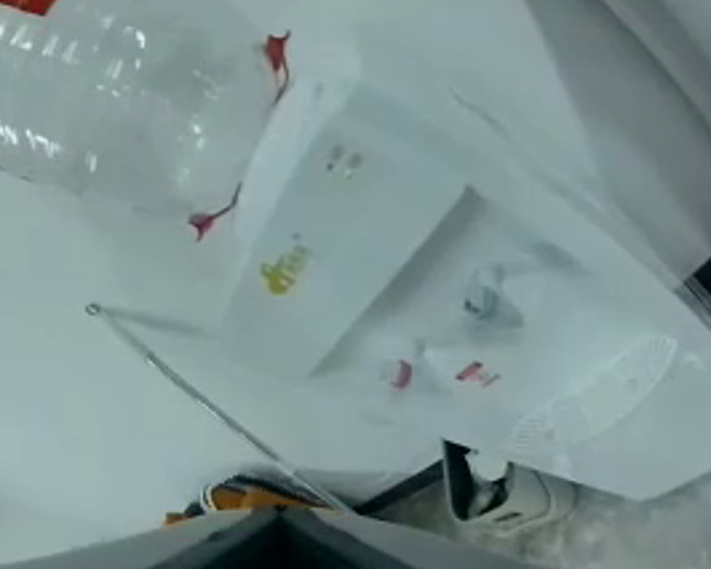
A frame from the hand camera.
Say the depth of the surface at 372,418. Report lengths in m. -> About 0.982 meters.
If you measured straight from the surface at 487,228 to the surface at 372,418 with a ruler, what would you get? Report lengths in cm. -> Around 76.4 centimeters, point to point.
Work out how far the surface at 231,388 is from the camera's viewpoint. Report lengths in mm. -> 913 millimeters or so.
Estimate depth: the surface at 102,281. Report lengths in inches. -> Estimated at 27.8 inches.
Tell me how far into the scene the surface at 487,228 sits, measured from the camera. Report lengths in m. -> Depth: 0.319 meters.
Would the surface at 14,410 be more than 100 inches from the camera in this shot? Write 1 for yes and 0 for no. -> 0
